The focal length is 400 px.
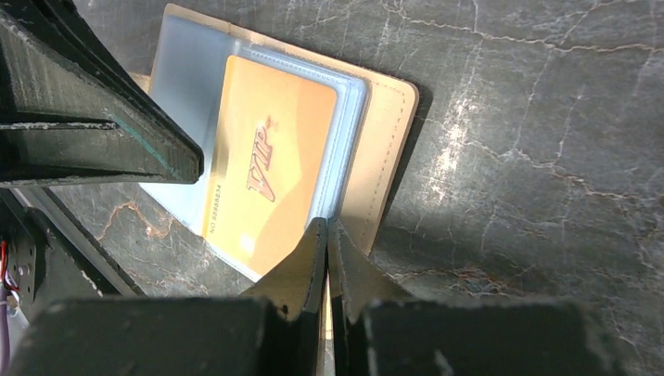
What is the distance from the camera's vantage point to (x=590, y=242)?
4.18 inches

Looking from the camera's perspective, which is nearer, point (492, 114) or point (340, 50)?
point (492, 114)

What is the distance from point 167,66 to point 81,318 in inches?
7.65

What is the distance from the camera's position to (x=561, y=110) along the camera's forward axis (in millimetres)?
107

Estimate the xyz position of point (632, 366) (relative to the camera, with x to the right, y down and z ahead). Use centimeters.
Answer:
(7.7, 4.6, 10.3)

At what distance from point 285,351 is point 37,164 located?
162 millimetres

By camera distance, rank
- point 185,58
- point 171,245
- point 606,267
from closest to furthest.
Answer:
point 606,267 < point 185,58 < point 171,245

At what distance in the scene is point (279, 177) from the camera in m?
0.158

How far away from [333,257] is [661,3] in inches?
3.90

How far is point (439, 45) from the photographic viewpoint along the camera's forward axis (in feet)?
0.412

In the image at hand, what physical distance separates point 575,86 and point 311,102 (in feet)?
0.269

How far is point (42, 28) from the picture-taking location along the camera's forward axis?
5.32 inches

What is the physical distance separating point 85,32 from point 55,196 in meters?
0.241

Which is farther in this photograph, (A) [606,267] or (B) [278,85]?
(B) [278,85]

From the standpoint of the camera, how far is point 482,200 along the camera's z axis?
12.2 centimetres

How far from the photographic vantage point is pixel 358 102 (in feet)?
0.440

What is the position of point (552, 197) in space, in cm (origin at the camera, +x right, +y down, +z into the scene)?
(6.1, 0.3, 11.1)

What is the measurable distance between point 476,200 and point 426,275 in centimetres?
3.1

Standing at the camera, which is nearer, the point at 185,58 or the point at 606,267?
the point at 606,267

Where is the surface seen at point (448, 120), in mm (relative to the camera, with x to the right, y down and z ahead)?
(37, -21, 126)

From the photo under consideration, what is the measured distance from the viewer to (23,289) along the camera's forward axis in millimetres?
381

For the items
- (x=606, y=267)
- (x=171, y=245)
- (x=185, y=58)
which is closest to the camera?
(x=606, y=267)

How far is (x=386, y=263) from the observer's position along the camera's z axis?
145mm
